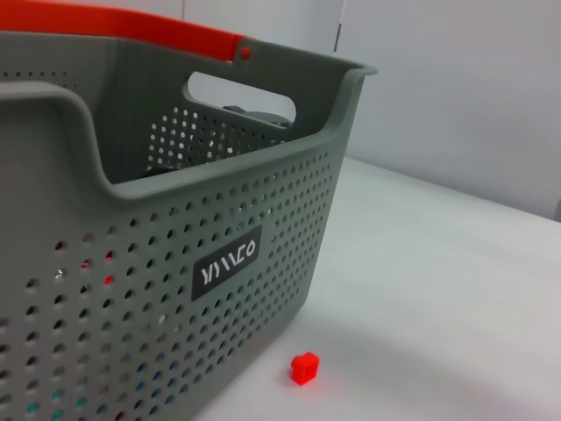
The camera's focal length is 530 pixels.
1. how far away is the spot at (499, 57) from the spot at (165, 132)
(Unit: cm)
Around 54.6 cm.
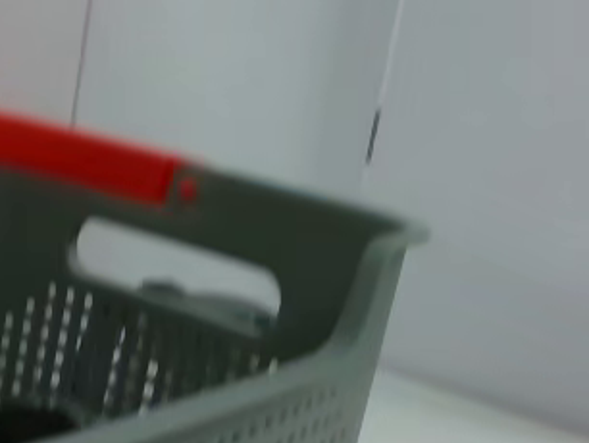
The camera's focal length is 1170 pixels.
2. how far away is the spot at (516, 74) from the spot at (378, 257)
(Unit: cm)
Around 57.2 cm.
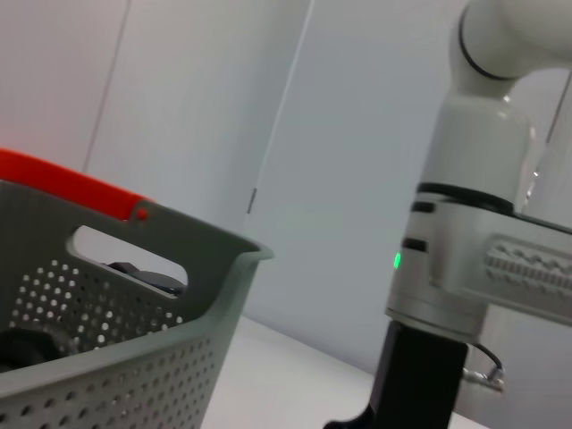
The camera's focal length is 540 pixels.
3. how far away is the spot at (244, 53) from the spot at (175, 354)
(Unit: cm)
Around 54.7 cm.
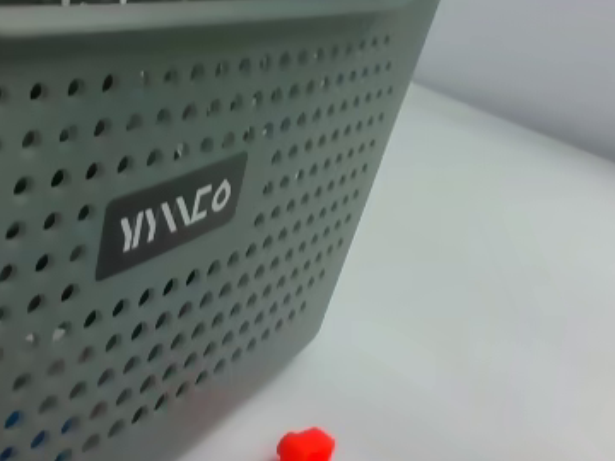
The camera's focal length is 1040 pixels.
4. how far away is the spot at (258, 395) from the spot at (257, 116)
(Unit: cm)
Around 14.7 cm.
